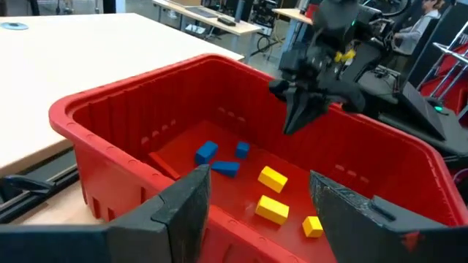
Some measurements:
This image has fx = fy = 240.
What is the true length of the yellow block at (270, 209), not its size in pixels? [m] Round it. Leave out the unit.
Answer: 0.06
How wide is the yellow block at (270, 209), for grasping purposes? [m] Round it. Leave out the unit.
Answer: 0.04
Tell me the distance from the viewpoint to the yellow block at (270, 209). [m] Round it. Leave out the unit.
Answer: 0.47
